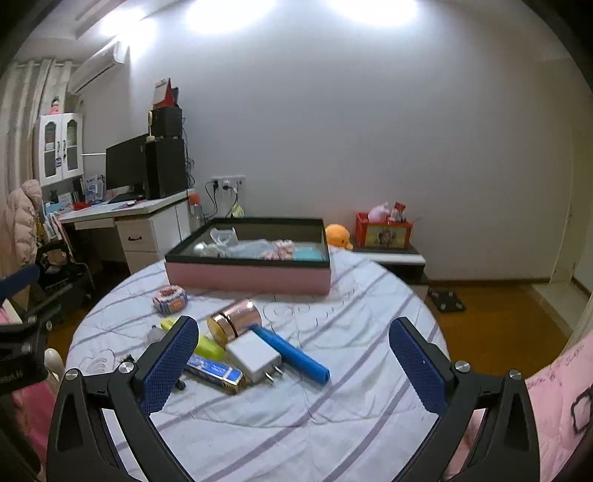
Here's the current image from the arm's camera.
Question: I'm wondering how far the spot at pixel (298, 127) is from the spot at pixel (469, 246). Use metres. Tell me briefly.
Answer: roughly 1.54 meters

Question: how far away is the spot at pixel (241, 142) from the camera in this shot
Use metres. Tell me briefly.
Answer: It's roughly 1.31 meters from the lens.

Question: Report the depth value at the spot at pixel (469, 266). Use metres. Tell me briefly.
Answer: 1.47 meters or so.

